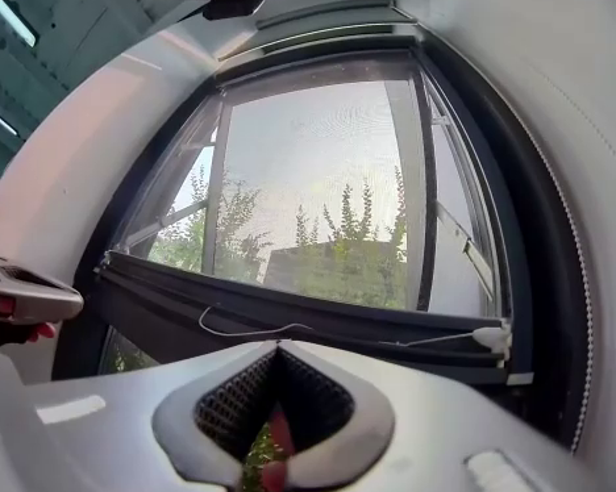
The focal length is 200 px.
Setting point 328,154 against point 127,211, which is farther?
point 328,154

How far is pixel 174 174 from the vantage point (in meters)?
0.494

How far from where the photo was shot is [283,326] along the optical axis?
0.602 feet

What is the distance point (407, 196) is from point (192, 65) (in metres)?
0.803

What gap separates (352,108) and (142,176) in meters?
0.618

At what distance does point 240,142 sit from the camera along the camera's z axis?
2.082ft

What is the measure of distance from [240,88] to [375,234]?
678 mm

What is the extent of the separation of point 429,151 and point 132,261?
69.7 centimetres

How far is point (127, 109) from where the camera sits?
314mm

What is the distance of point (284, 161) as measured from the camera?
0.588 metres

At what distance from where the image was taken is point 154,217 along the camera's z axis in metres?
0.445

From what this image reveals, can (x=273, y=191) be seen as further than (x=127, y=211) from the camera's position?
Yes

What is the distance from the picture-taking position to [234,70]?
0.547 meters

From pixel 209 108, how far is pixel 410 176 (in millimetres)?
672

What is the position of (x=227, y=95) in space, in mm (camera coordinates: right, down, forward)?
(-285, -572, 605)

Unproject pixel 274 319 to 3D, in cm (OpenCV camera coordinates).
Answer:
(-3.2, 7.2, 18.9)

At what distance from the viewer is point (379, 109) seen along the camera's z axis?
521mm

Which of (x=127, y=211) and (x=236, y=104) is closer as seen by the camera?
(x=127, y=211)

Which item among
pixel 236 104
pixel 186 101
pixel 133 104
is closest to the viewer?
pixel 133 104

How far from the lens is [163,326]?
21.6cm

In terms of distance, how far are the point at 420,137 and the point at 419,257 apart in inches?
12.16

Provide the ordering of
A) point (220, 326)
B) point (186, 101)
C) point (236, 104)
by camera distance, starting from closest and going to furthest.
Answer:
point (220, 326), point (186, 101), point (236, 104)

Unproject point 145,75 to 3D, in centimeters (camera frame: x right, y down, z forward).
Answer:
(-41.5, -46.8, 32.8)
